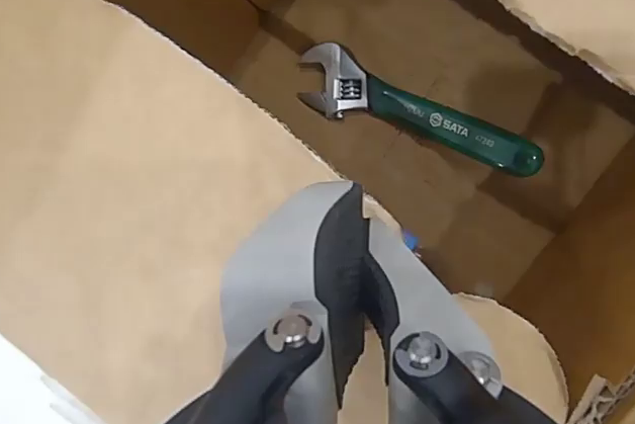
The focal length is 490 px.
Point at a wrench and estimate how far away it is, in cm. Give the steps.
Location: (347, 88)
Edge pixels: (299, 63), (522, 176)
Span in pixels = sqrt((522 - 299)**2 + (176 - 63)**2) = 250 px
Real span ~ 15.4 cm
Distance = focal length * real span / span in pixels = 490 * 15.4 / 250 = 30.2 cm
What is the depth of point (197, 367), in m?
0.153
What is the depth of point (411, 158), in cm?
30.2
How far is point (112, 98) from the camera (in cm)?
15.0
